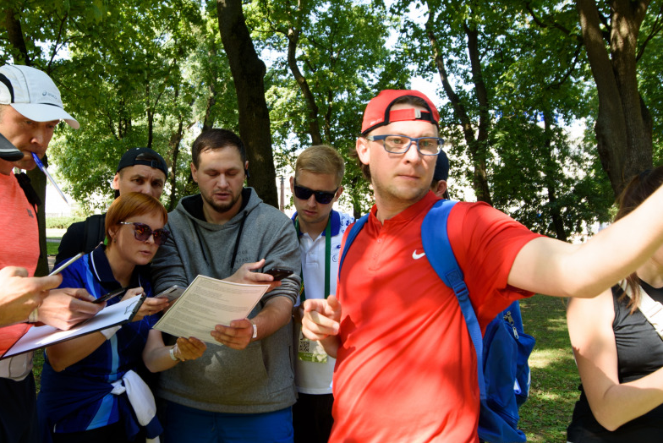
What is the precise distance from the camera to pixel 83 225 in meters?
3.22

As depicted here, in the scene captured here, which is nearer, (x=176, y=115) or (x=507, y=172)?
(x=507, y=172)

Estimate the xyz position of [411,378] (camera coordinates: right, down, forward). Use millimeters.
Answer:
(238, 475, 2118)

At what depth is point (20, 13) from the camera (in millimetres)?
10023

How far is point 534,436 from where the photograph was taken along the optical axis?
638cm

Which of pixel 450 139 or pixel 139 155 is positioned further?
pixel 450 139

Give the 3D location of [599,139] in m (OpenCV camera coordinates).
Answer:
(3.65, -1.12, 9.78)

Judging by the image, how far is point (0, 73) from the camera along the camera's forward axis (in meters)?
2.67

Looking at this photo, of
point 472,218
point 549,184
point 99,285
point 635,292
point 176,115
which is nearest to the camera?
point 472,218

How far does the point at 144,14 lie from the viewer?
14328mm

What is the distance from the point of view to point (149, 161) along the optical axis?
3411 mm

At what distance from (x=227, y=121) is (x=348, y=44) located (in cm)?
723

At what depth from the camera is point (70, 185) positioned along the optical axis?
1356 inches

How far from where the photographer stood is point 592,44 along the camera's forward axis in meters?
9.73

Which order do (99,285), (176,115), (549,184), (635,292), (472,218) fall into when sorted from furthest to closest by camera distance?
(176,115) → (549,184) → (99,285) → (635,292) → (472,218)

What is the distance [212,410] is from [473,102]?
21753 millimetres

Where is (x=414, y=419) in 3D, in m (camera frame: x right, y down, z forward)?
(0.24, 0.59, 2.09)

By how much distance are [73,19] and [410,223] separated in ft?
34.8

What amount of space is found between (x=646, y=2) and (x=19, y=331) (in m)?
11.0

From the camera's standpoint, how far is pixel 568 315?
2.47 meters

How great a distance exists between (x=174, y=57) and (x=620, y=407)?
18.0 meters

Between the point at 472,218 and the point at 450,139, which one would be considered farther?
the point at 450,139

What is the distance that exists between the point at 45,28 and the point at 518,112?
578 inches
